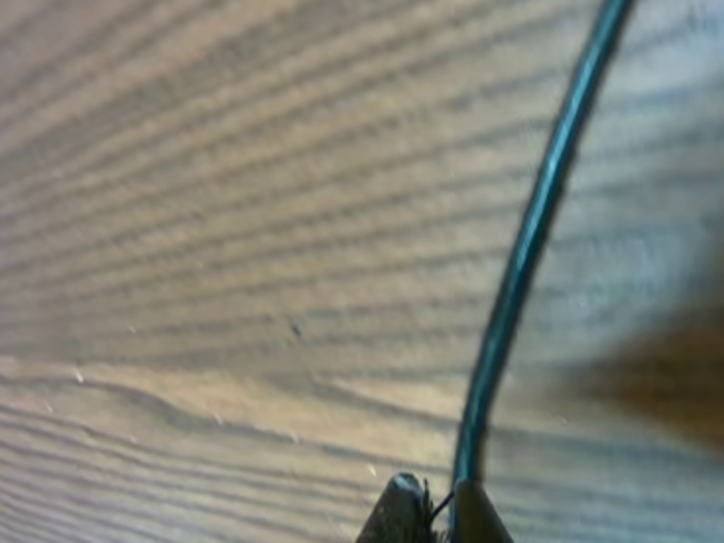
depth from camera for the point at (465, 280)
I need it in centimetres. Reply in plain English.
Somewhere near 12.5 cm.

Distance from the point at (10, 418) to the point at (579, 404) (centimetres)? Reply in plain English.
I get 18.6 cm.

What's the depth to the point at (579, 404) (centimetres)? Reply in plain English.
Close to 11.3 cm.

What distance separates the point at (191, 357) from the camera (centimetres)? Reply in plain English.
Roughly 17.0 cm.

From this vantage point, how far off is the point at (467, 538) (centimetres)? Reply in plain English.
The depth is 7.1 cm.

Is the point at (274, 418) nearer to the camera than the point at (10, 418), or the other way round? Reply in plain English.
The closer one is the point at (274, 418).

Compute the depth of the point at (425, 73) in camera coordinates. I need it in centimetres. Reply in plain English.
It's about 12.6 cm away.

